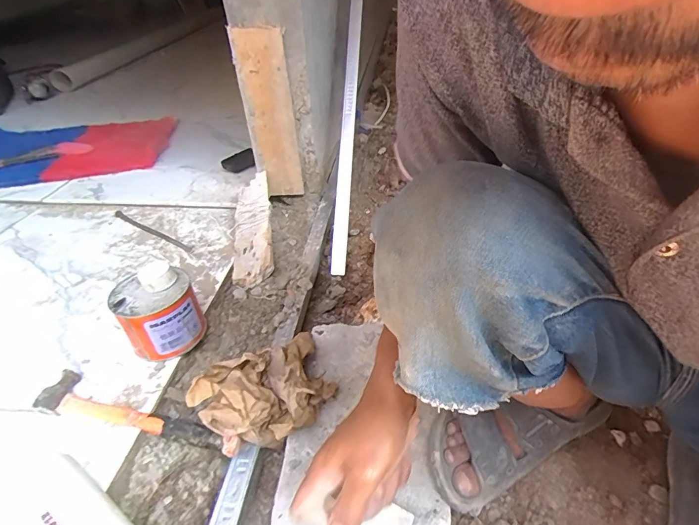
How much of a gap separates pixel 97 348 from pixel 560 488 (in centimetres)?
64.3

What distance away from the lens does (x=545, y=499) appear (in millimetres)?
462

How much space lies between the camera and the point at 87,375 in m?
0.576

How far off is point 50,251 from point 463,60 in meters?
0.854

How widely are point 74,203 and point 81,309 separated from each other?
1.255 feet

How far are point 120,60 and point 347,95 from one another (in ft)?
5.262

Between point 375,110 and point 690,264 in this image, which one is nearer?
point 690,264

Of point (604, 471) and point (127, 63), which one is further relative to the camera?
point (127, 63)

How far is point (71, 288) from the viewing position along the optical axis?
0.722 metres

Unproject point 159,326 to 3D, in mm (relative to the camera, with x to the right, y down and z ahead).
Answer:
(-245, 82, 552)

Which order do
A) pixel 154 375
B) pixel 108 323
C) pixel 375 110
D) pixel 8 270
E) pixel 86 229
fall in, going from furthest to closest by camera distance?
pixel 375 110, pixel 86 229, pixel 8 270, pixel 108 323, pixel 154 375

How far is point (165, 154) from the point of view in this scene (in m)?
1.100

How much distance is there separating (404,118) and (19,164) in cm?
114.0

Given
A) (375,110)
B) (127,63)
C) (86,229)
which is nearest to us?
(86,229)

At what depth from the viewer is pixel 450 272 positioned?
0.637 feet

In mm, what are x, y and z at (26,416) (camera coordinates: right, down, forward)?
(-389, 186, 535)

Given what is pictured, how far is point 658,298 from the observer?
22.2 cm

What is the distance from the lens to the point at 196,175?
1.009m

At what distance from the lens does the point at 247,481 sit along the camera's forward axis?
496mm

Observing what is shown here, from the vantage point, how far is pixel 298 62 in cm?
73.5

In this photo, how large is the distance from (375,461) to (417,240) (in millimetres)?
188

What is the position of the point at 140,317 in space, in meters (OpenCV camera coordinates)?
(-0.262, 0.068, 0.536)

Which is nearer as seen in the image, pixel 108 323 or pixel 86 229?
pixel 108 323
